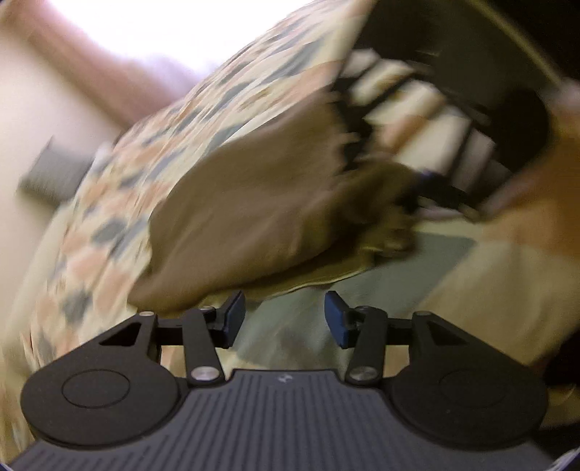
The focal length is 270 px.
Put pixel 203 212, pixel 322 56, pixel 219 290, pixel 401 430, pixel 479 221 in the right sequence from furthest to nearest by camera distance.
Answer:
pixel 322 56 > pixel 203 212 > pixel 219 290 > pixel 479 221 > pixel 401 430

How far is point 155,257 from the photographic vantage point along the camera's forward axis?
0.348 metres

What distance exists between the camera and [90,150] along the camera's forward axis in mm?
1778

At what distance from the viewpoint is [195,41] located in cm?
156.8

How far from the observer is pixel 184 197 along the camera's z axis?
36.2 cm

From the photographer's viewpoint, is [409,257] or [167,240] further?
[167,240]

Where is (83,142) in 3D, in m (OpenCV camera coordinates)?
(-1.740, -0.800, 1.726)

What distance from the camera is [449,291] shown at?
0.436 ft

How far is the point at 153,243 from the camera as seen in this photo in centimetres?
36.8

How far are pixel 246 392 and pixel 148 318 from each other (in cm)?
5.1

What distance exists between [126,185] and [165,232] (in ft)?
2.387

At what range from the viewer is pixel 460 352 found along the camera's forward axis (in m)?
0.063

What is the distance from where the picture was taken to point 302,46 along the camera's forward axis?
0.529 meters

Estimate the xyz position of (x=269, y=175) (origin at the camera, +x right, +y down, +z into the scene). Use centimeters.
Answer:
(-2.0, -6.2, 26.9)

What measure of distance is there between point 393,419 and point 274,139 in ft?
0.940

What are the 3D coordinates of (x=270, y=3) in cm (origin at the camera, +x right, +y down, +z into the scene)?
(-12.8, -163.1, 137.7)

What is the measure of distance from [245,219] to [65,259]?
2.861 feet

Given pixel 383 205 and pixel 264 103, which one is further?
pixel 264 103

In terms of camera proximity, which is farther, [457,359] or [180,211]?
[180,211]

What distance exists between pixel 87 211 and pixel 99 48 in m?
1.824

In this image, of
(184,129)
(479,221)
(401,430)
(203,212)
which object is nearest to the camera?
(401,430)

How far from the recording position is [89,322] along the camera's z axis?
0.466m

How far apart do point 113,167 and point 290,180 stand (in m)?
1.077
